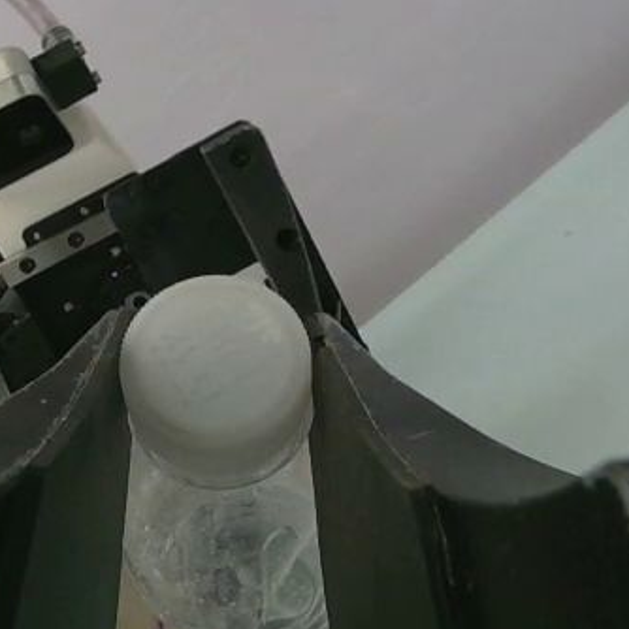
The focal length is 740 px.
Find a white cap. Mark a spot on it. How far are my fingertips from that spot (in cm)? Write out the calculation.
Where the fingertips would meet: pixel (222, 325), depth ≈ 14.9 cm
White cap: pixel (213, 354), depth ≈ 12.0 cm
Ahead = object depth - fingertip depth = 12.0 - 14.9 = -2.9 cm
Right of the fingertips ≈ -0.1 cm
Down from the fingertips ≈ 0.2 cm
Distance = √(ahead² + right² + down²) = √((-2.9)² + (-0.1)² + 0.2²) = 2.9 cm
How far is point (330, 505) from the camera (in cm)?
10.7
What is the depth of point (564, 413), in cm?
58.2
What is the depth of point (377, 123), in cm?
82.5
